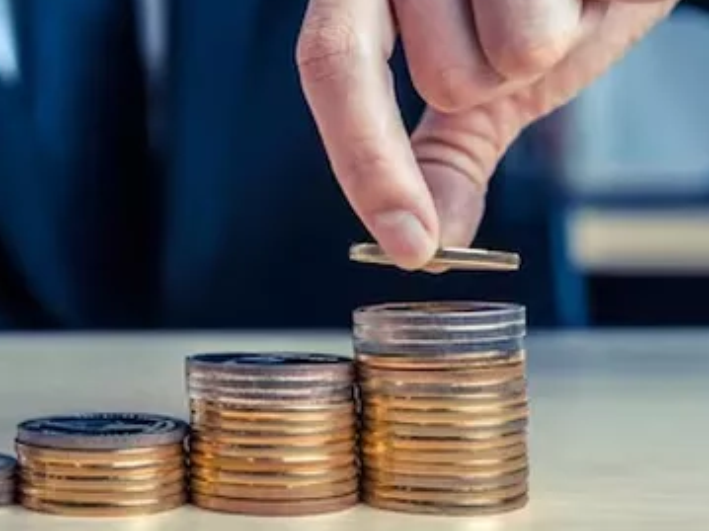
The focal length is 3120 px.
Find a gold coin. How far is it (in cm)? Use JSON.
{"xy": [275, 506], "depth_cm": 50.9}
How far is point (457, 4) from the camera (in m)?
0.56
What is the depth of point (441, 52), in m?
0.56
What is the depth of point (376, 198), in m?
0.55
